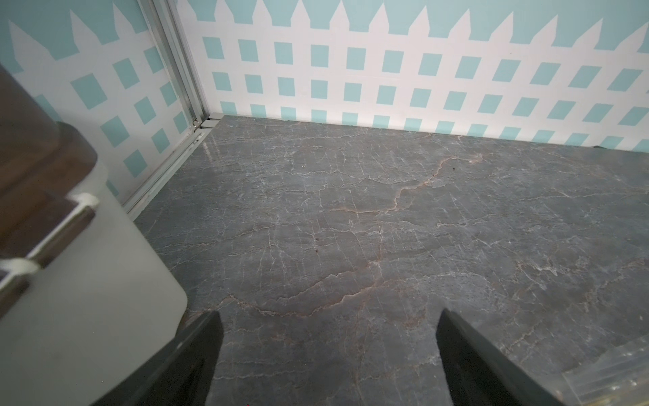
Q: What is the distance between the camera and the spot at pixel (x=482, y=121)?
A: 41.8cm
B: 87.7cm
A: A
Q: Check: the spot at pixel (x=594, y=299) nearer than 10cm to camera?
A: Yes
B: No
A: B
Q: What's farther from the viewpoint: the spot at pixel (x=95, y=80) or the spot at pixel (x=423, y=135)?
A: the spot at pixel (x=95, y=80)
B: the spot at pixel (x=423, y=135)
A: B
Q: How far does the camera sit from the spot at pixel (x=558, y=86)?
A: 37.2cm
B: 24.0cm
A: A
